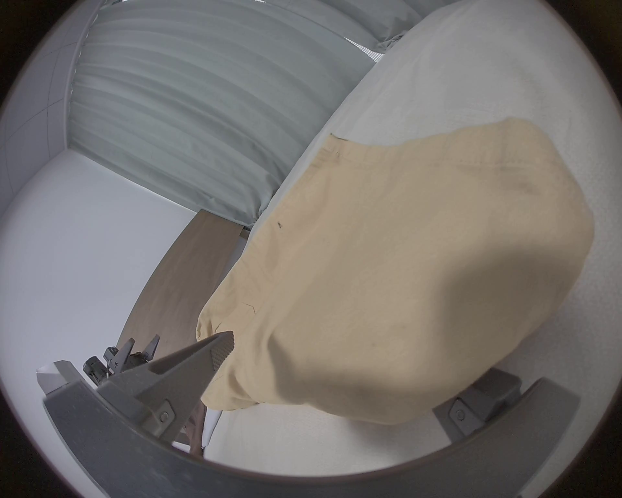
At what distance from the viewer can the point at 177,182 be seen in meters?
1.04

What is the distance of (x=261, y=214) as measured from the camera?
1182 mm

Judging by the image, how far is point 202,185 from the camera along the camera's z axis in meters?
1.09

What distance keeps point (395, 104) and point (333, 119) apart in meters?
0.55

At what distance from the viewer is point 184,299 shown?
79.9 cm

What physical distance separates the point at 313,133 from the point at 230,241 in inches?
36.86

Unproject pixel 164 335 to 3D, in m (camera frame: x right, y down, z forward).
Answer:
(-0.749, 0.438, 0.633)

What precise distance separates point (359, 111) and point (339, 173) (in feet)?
0.86

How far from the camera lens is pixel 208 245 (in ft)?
3.54

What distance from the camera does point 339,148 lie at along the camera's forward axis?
180 mm

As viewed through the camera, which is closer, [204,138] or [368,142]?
[368,142]

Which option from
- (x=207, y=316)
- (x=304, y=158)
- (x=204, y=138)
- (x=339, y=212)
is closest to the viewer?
(x=339, y=212)

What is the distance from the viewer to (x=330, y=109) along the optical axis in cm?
76.1

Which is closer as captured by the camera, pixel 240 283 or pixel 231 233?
pixel 240 283

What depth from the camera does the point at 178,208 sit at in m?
1.16

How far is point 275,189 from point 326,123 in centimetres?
53.9

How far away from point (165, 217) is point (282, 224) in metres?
1.39

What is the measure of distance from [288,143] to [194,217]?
2.901ft

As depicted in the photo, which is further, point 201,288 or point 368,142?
point 201,288

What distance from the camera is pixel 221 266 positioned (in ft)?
3.44

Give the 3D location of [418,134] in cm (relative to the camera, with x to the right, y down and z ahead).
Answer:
(9.2, -9.7, 10.9)

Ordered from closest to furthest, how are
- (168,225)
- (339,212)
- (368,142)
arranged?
(339,212), (368,142), (168,225)

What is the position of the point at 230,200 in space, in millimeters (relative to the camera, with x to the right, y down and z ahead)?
(-608, -376, 1185)
